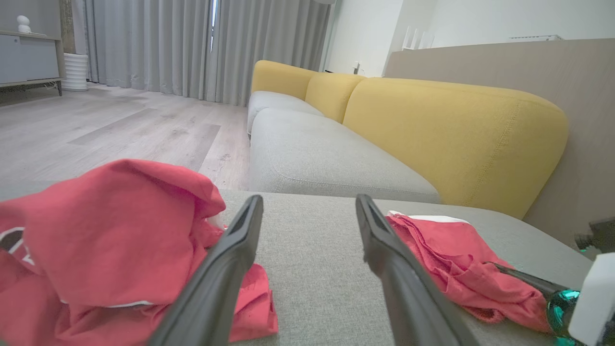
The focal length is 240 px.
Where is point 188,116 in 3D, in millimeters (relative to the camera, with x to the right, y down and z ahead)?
(-1150, -650, 2246)

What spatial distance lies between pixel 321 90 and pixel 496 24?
1265 mm

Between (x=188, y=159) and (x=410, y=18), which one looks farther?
(x=410, y=18)

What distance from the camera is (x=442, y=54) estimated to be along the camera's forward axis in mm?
1248

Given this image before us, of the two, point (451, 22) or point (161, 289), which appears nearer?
point (161, 289)

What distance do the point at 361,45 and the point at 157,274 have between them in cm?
245.8

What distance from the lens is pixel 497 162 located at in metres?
0.661

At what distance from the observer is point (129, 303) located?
5.17 inches

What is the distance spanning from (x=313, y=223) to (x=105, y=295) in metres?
0.238

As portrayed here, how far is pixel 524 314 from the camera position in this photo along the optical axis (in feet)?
0.691

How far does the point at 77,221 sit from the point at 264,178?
0.505 meters

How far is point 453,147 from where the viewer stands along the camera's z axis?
2.503 ft

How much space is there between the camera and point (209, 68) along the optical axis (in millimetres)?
3069

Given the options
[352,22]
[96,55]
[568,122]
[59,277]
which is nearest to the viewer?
[59,277]

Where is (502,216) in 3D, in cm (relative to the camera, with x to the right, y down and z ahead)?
(48.9, 8.3, 57.8)

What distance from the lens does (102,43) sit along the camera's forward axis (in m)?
2.654

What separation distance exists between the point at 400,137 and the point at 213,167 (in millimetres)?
984

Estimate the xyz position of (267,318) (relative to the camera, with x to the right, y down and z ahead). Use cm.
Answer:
(-2.8, 9.5, 16.3)

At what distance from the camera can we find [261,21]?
2.982 metres

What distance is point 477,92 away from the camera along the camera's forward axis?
750 mm

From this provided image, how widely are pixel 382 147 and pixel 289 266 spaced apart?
101.0cm

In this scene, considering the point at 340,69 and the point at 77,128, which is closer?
the point at 77,128

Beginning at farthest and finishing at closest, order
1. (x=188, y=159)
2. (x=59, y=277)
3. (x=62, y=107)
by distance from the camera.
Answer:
(x=62, y=107) > (x=188, y=159) > (x=59, y=277)
